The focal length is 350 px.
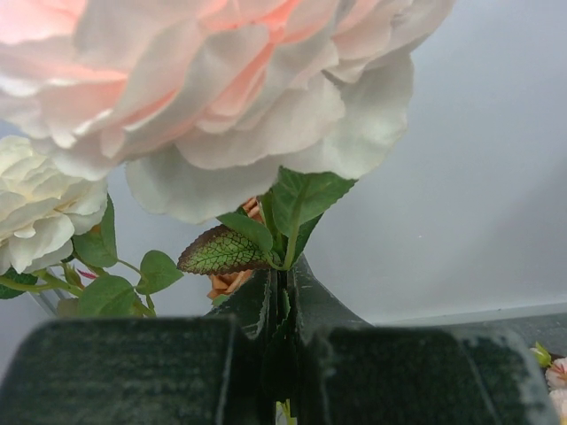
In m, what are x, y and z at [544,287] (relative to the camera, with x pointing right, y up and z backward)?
(0.483, -0.138, -0.647)

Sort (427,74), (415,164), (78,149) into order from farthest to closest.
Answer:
(415,164)
(427,74)
(78,149)

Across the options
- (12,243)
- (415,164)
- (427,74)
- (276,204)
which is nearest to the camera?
(276,204)

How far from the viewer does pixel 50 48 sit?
5.7cm

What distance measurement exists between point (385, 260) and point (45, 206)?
516mm

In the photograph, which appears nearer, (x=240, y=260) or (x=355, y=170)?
(x=355, y=170)

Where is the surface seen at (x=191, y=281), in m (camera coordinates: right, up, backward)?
(-0.164, -0.114, -0.589)

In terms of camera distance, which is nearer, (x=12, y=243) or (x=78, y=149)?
(x=78, y=149)

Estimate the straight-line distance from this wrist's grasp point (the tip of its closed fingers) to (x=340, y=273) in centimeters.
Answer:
46.5

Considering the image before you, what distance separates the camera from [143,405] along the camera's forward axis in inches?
1.16

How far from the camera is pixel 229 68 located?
61 millimetres

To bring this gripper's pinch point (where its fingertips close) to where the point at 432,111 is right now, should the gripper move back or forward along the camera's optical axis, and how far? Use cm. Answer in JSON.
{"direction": "forward", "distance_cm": 28.8}

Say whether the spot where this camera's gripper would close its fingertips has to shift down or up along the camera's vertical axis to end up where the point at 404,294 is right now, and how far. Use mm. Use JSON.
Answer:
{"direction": "down", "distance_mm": 129}

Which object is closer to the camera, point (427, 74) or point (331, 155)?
point (331, 155)

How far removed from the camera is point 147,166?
74mm

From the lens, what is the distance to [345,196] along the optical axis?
506 mm

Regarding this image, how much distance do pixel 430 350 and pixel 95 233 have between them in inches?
7.64

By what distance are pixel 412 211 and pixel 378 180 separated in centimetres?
8.2

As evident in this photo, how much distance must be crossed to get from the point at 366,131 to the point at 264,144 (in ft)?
0.080

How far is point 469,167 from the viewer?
48.7 centimetres

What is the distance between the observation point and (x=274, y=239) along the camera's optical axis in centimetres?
11.6

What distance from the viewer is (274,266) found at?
4.60 inches

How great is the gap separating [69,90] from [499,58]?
47.6 cm

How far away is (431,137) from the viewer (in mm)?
458

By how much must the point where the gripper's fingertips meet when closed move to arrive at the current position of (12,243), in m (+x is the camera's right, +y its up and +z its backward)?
(-0.124, 0.005, -0.007)

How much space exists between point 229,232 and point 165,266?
0.131 meters

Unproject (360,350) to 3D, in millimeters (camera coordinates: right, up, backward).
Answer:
(7, -13, -32)
